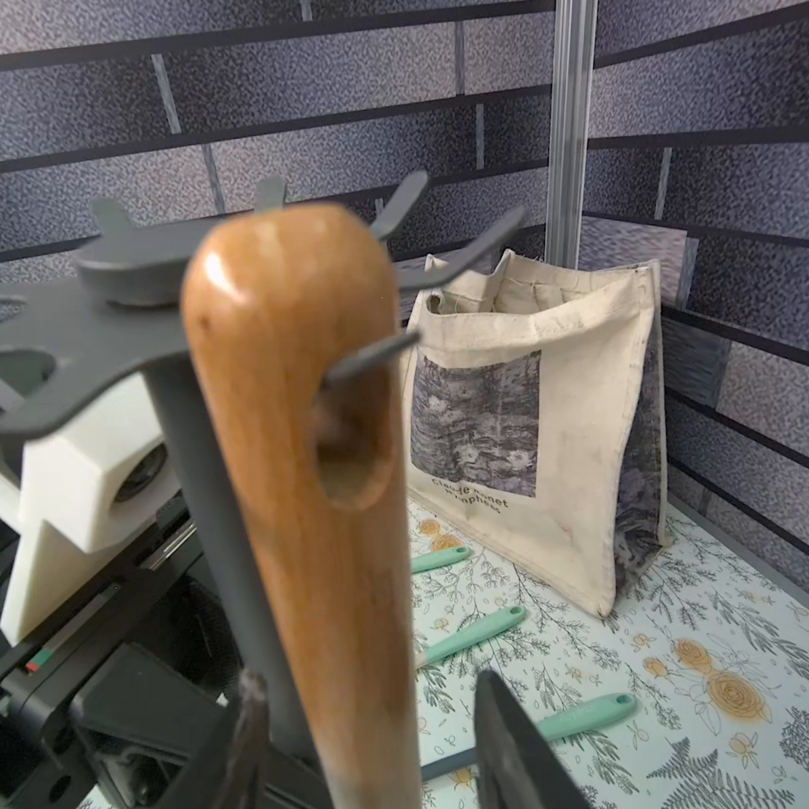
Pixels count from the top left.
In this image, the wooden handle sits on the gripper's left.
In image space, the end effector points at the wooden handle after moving up.
